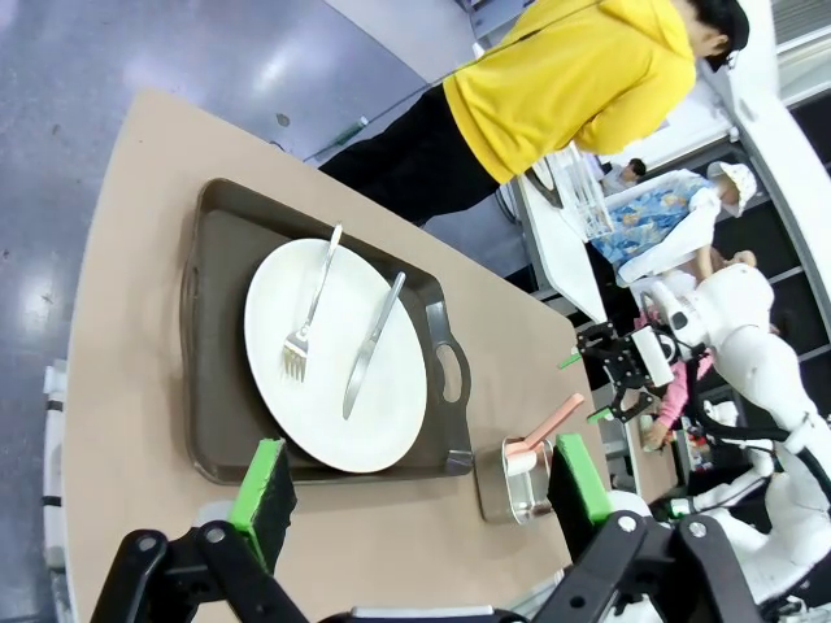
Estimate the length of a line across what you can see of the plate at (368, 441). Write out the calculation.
Real size ≈ 25.3 cm
Edges: (280, 246), (390, 464)
Apparent size = √((390 − 280)² + (464 − 246)²) = 244 px
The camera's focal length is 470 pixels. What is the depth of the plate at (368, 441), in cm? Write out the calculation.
Distance from the camera = focal length × real size ÷ apparent size = 470 × 25.3 ÷ 244 = 48.7 cm
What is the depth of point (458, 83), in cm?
99.8
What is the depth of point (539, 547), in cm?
71.2
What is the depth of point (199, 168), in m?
0.441
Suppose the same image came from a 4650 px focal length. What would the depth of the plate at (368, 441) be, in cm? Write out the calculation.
Distance from the camera = focal length × real size ÷ apparent size = 4650 × 25.3 ÷ 244 = 482.2 cm
